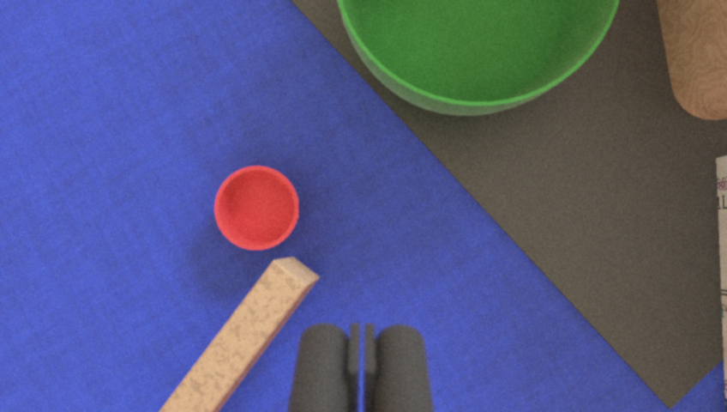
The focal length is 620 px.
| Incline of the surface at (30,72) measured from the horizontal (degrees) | 0 |
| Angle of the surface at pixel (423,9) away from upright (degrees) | 90 |
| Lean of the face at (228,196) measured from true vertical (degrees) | 8 |
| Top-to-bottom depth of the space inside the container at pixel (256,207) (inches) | 0.6 |
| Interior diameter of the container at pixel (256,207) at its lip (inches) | 1.3 |
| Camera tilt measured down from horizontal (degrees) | 86 |
